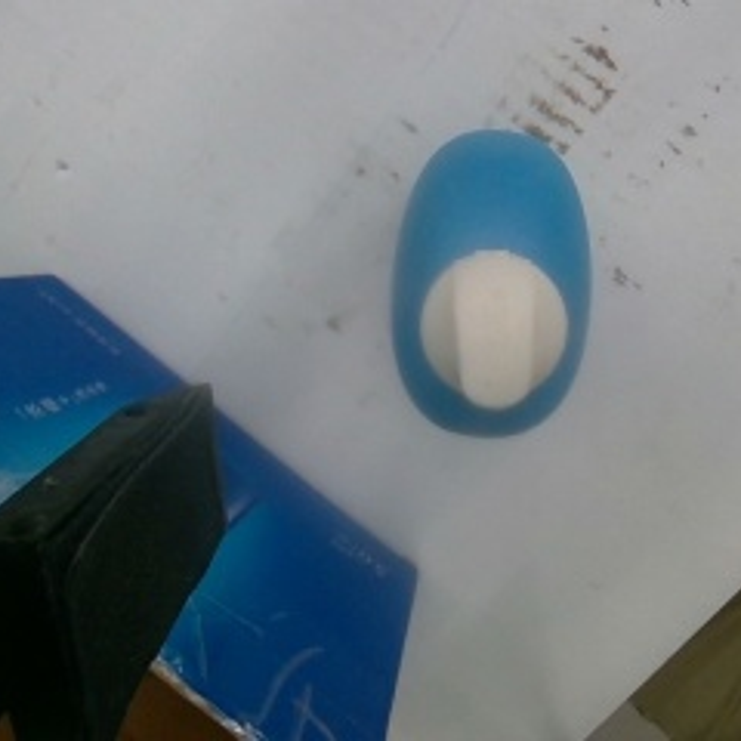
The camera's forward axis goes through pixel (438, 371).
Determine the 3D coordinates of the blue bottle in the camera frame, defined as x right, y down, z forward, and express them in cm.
(1.1, -2.2, 14.7)
